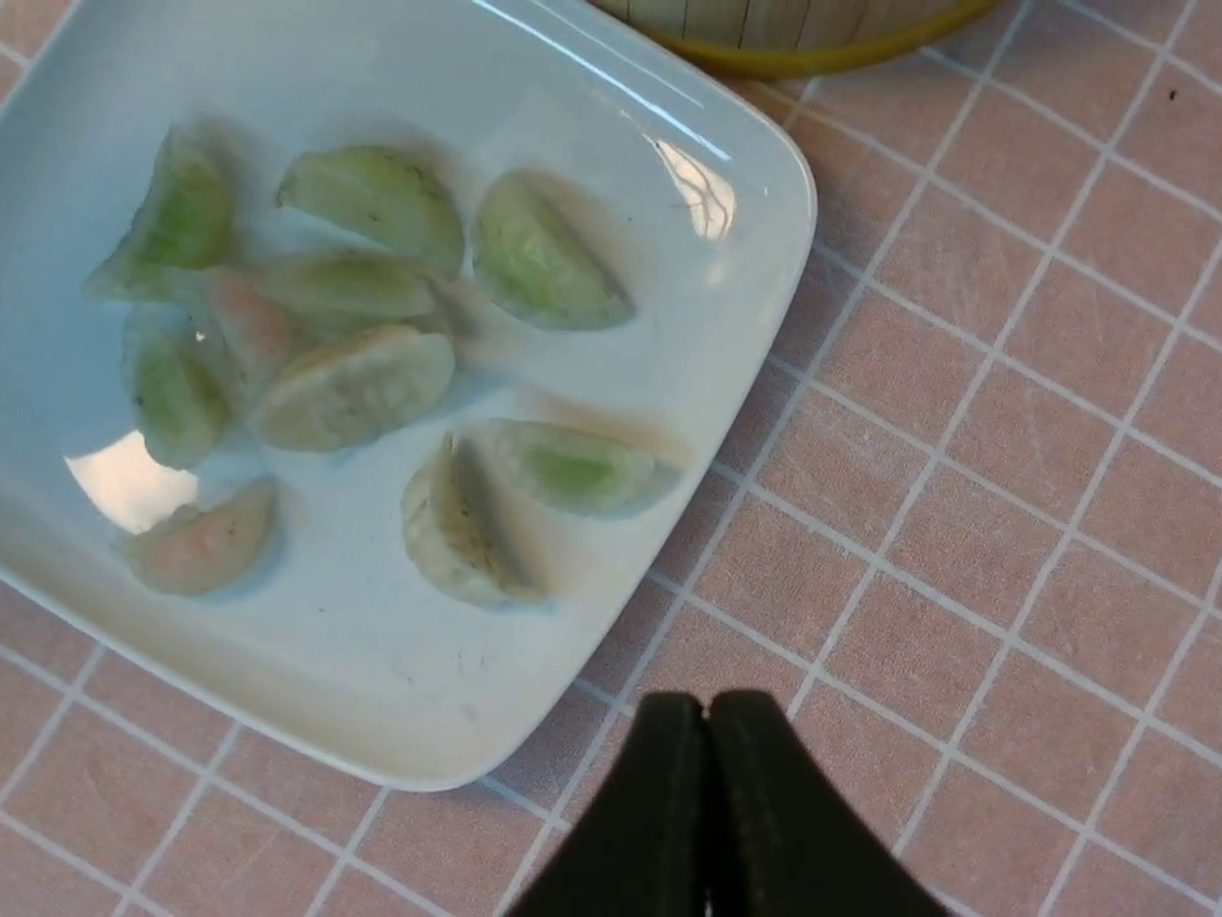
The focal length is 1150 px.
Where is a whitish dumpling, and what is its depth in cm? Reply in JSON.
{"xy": [453, 552], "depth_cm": 33.0}
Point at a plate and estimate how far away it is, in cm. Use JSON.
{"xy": [402, 683], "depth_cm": 34.8}
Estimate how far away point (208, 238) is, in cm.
35.7
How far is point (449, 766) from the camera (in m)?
0.330
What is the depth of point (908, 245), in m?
0.376
